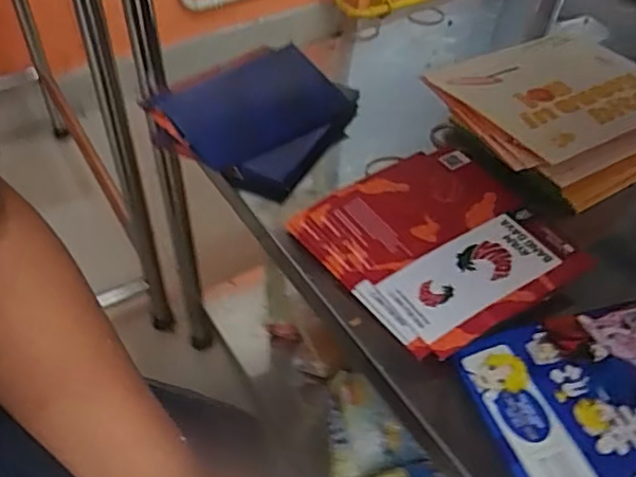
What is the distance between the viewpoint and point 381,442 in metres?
0.739

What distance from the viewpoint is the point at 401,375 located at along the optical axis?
1.534 feet

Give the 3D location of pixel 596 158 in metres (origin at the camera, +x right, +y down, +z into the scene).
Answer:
(0.233, -0.066, 0.552)

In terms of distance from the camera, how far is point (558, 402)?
432 millimetres

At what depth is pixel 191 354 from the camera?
40.82 inches

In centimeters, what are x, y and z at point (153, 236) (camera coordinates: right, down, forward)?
(-25.5, -0.2, 93.9)

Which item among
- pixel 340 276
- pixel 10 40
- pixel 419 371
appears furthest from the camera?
pixel 10 40

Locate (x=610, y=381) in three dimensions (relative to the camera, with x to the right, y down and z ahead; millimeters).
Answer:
(202, 101, 443)

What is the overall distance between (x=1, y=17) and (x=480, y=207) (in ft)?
3.568

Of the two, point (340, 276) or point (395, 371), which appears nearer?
point (395, 371)

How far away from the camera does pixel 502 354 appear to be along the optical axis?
1.509ft

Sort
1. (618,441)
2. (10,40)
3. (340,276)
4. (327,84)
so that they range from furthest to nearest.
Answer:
(10,40) > (327,84) > (340,276) > (618,441)

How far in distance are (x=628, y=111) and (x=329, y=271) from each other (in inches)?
11.57

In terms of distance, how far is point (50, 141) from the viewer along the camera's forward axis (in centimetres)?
135.4

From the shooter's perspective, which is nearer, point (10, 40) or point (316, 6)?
point (10, 40)

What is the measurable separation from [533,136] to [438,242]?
12.4 centimetres

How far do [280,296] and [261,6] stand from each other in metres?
1.027

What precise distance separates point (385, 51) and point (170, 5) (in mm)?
850

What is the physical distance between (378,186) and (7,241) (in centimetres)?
32.3

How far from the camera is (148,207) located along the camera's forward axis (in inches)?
35.85

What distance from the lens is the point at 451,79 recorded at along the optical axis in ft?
2.000

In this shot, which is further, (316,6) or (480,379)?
(316,6)

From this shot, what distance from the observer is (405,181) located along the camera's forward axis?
0.567 m
